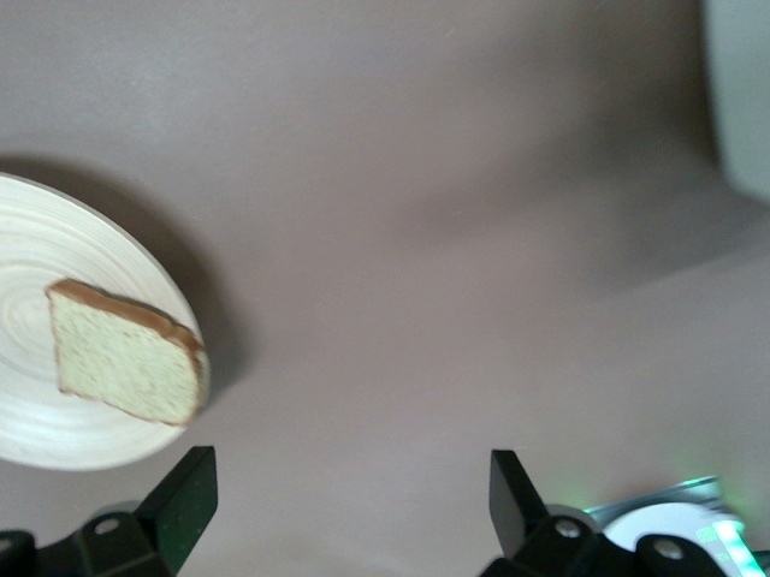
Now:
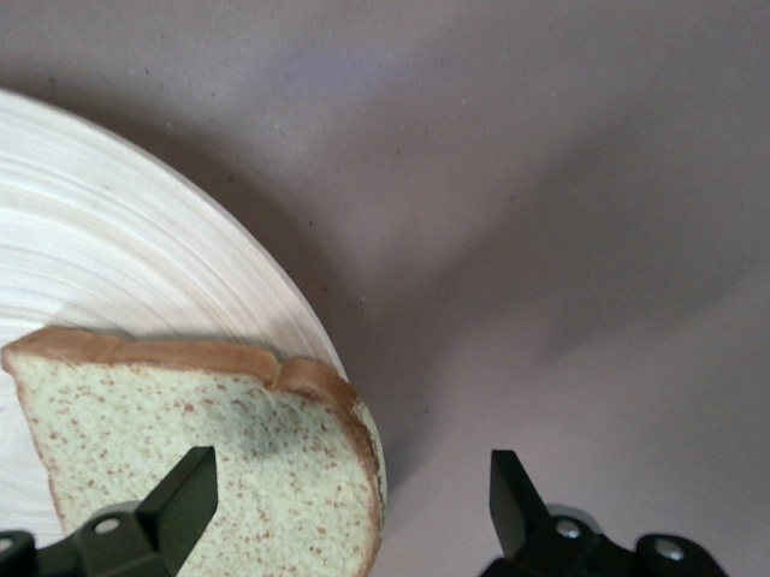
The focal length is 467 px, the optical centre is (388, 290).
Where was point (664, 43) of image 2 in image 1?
[382, 232]
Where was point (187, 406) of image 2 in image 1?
[127, 334]
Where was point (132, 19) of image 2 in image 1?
[135, 156]
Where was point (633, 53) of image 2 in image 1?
[367, 232]
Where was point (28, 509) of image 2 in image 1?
[40, 353]
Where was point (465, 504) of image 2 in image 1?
[258, 404]
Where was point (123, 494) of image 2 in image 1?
[91, 363]
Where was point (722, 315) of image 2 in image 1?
[396, 352]
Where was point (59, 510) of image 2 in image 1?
[58, 360]
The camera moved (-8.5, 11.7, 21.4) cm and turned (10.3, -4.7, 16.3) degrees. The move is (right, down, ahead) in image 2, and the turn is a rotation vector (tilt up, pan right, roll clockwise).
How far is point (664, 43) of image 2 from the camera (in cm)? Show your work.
Same point in image 1: (382, 232)
Lens distortion: small
Without the rotation = (382, 232) rotated by (-10.3, 4.7, -16.3) degrees = (416, 314)
Disparity in y = 314 - 43 = 271 px
Pixels from centre = 314 - 290 = 24 px
Depth = (focal length * move down - pixels from centre * move ahead) / disparity = (467 * 11.7 - 24 * 21.4) / 271 = (5463.9 - 513.6) / 271 = 4950.3 / 271 = 18.3 cm
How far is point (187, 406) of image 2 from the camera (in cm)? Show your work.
Same point in image 1: (127, 334)
Lens distortion: small
Without the rotation = (127, 334) rotated by (-10.3, 4.7, -16.3) degrees = (198, 484)
Disparity in y = 484 - 406 = 78 px
Pixels from centre = 484 - 290 = 194 px
Depth = (focal length * move down - pixels from centre * move ahead) / disparity = (467 * 11.7 - 194 * 21.4) / 78 = (5463.9 - 4151.6) / 78 = 1312.3 / 78 = 16.8 cm
